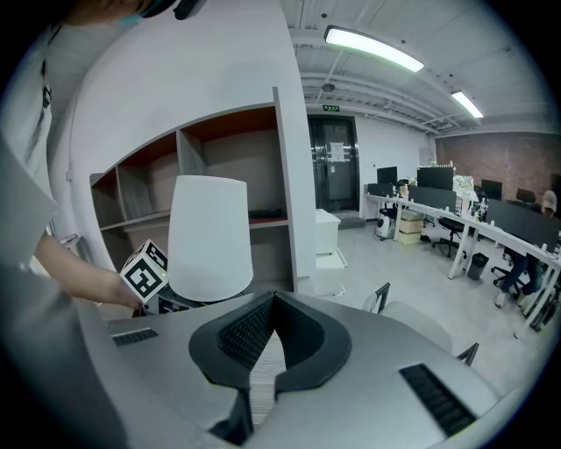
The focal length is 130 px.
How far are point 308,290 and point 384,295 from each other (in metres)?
0.465

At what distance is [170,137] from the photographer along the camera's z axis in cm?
26.7

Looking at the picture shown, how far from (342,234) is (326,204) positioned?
95.9cm

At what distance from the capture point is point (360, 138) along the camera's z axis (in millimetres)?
2799

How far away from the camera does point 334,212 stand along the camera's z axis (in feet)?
10.971

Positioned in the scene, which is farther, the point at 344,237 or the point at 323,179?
the point at 323,179

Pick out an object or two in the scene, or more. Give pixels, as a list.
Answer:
- shade [209,237]

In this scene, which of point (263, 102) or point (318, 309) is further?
point (263, 102)

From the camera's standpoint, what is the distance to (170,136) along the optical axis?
0.863ft

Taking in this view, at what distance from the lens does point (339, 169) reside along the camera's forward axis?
3.056m

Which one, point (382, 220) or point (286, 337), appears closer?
point (286, 337)

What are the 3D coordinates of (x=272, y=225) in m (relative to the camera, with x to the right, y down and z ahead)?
(-0.020, 0.005, 0.334)

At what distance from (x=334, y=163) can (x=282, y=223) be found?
3366 mm

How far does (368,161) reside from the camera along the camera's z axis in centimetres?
294.7

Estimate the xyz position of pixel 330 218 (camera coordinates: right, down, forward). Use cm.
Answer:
(41.9, -4.1, 104.9)

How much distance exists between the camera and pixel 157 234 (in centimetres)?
42.0

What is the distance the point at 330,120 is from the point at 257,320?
12.968 ft

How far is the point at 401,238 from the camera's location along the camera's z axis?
2.017 m
